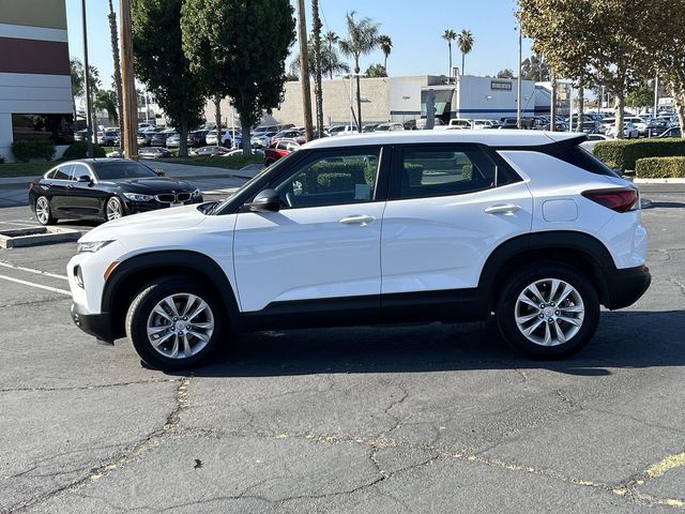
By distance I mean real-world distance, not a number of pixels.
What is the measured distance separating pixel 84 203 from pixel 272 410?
1211 centimetres

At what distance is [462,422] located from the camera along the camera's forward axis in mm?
4816

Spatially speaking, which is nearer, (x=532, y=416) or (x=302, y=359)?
(x=532, y=416)

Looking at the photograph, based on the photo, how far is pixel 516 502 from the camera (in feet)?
12.3

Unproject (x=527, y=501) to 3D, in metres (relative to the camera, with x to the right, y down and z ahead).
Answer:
(0.92, 1.22, 3.76)

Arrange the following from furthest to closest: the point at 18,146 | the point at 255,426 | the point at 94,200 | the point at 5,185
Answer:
the point at 18,146 > the point at 5,185 > the point at 94,200 > the point at 255,426

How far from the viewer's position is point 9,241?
13836mm

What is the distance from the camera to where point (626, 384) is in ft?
17.9

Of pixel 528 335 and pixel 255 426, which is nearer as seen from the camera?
pixel 255 426

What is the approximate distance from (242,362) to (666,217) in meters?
11.4

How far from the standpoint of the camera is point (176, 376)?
598cm

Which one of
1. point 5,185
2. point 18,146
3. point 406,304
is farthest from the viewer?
point 18,146

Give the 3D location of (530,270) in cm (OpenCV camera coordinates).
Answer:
(147, 10, 591)

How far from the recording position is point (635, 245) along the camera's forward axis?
5977 mm

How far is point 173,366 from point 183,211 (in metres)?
1.30

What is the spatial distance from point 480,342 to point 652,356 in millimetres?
1422

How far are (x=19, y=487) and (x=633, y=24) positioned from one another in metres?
25.9

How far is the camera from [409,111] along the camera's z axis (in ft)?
255

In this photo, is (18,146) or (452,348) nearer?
(452,348)

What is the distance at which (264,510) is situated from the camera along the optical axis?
3.76 metres

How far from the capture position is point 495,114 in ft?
244

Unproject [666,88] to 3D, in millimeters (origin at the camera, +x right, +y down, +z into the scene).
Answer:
(13624, -7094, 31812)

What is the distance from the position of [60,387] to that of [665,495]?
4.31m
